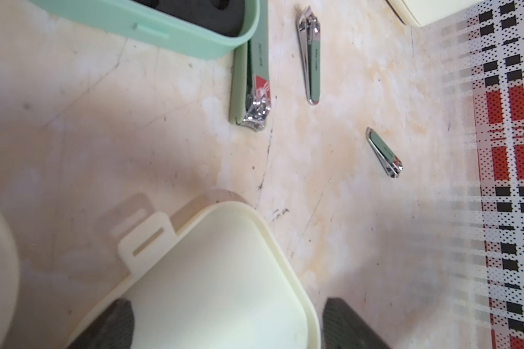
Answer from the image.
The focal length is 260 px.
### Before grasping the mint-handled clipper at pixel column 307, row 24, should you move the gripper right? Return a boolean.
True

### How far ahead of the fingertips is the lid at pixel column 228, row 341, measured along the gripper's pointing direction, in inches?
0.5 in.

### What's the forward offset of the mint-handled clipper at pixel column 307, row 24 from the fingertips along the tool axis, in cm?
13.3 cm.

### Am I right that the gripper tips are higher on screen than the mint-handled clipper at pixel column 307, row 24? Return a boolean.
False.

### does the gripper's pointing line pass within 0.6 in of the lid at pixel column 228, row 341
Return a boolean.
False

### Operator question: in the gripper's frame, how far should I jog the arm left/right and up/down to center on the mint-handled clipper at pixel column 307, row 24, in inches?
2.2 in to the right; 3.4 in up.

